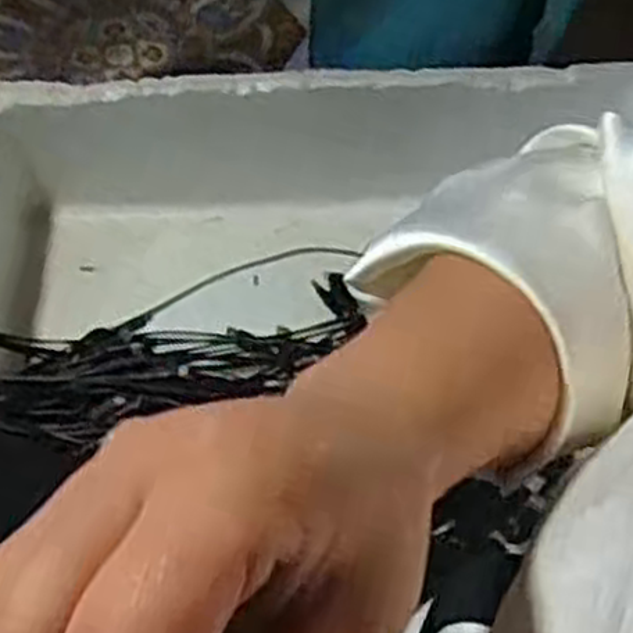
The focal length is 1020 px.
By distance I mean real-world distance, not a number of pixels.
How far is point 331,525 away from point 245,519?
2.1 cm

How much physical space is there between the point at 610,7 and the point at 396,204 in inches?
9.72

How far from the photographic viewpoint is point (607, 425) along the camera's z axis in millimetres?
356

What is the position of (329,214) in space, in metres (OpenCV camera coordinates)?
(0.012, -0.093, 0.922)

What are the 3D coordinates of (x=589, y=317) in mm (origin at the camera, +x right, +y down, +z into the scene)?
(89, 0, 340)

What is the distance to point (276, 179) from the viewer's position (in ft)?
3.00

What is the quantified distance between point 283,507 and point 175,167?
2.460 ft

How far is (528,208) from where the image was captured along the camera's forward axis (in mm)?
342

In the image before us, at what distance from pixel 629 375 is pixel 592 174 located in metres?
0.07

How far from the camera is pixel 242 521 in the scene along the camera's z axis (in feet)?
0.60

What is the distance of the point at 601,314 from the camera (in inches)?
13.41

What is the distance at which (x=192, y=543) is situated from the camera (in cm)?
17.7

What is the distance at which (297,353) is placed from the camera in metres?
0.80

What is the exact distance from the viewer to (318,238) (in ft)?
2.99

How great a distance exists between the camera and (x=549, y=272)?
33.3cm

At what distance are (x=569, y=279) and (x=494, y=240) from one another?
0.03 metres

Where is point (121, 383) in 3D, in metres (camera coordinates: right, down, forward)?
(-0.135, 0.045, 0.713)

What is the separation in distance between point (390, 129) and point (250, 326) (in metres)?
0.20
